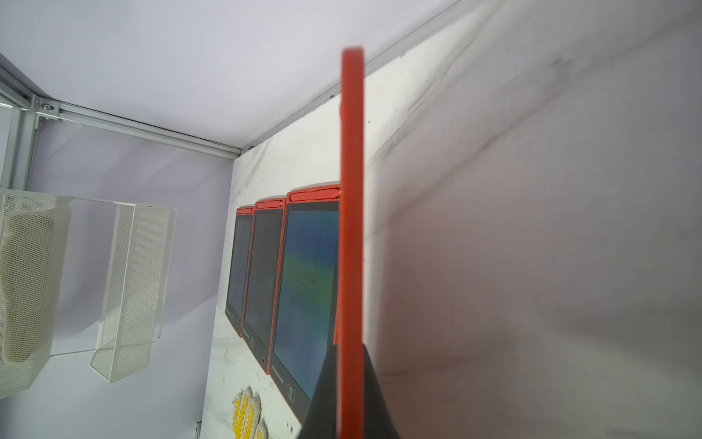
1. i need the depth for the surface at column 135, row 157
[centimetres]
I'd estimate 59.7 centimetres.
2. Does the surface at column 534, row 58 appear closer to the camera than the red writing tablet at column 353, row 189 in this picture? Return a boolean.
false
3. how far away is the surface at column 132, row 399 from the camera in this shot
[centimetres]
61.9 centimetres.
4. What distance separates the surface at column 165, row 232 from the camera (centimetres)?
Close to 54.1 centimetres.
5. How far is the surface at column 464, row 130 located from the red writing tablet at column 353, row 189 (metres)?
Somewhere around 0.122 metres.
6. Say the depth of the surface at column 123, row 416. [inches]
Roughly 24.1 inches from the viewpoint.
